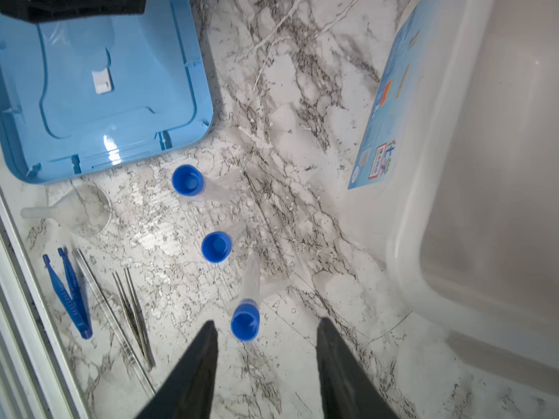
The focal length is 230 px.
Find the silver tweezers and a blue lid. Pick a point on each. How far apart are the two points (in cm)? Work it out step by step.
Silver tweezers: pixel (131, 304), depth ≈ 28.5 cm
Blue lid: pixel (246, 315), depth ≈ 13.0 cm
Difference across the image ≈ 16.1 cm
Depth difference = 28.5 - 13.0 = 15.5 cm
Straight-line distance = sqrt(difference across the image^2 + depth difference^2) = sqrt(16.1^2 + 15.5^2) = 22.3 cm
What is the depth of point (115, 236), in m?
0.285
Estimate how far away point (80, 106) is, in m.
0.280
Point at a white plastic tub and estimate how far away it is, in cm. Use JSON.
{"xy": [483, 220], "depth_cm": 29.0}
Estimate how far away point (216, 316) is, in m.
0.288
